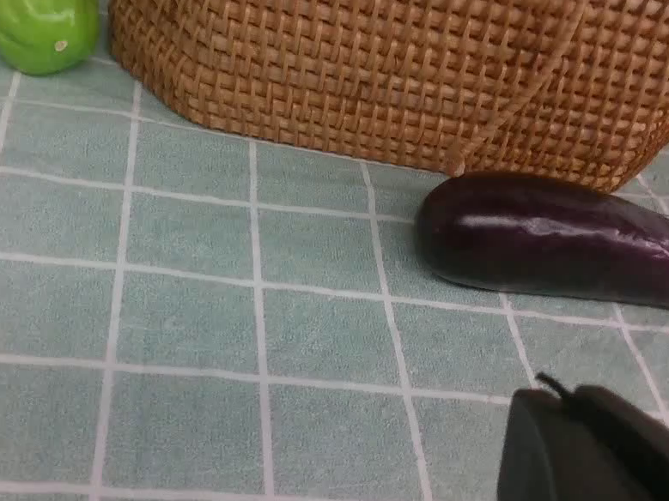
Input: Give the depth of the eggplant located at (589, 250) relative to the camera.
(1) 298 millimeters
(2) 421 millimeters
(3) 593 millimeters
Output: 1
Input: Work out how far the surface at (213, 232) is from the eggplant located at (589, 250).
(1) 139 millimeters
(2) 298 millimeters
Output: 1
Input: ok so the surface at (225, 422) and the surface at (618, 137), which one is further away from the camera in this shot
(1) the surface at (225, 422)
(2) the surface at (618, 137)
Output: 2
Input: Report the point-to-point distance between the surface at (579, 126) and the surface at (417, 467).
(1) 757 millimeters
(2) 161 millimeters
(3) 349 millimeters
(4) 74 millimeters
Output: 2
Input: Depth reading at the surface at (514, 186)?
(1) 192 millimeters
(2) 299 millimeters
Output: 2
